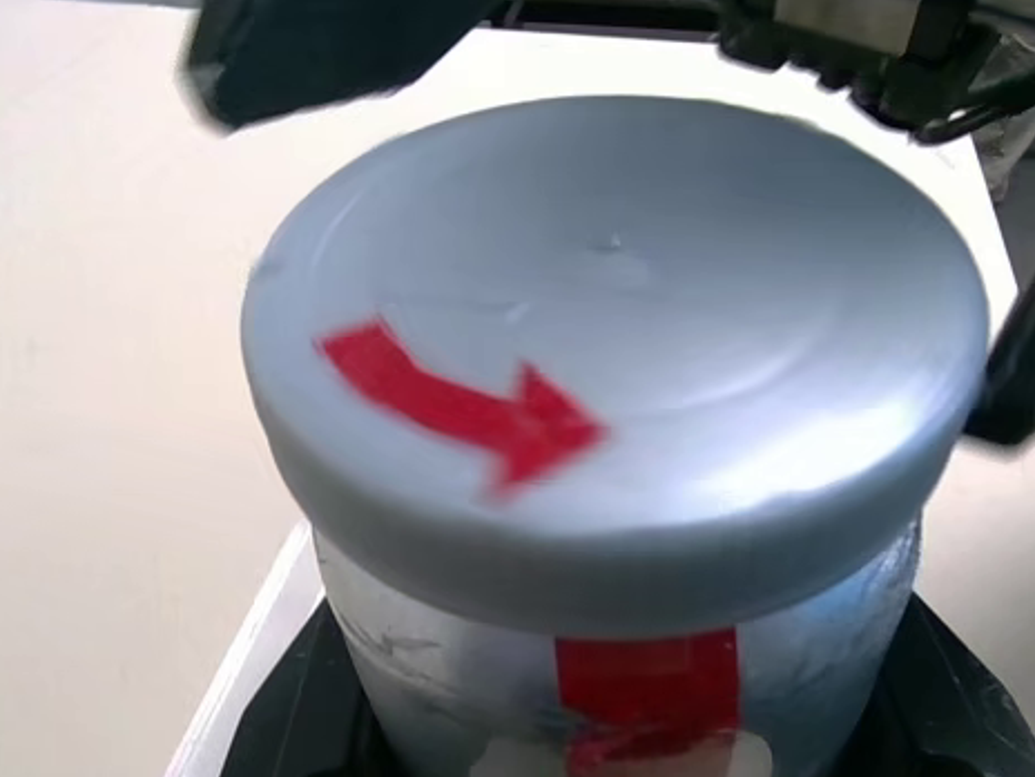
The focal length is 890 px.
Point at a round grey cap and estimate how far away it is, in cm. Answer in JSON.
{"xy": [612, 369], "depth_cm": 6.7}
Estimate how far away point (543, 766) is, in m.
0.080
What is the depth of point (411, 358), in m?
0.069
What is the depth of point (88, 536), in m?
0.304
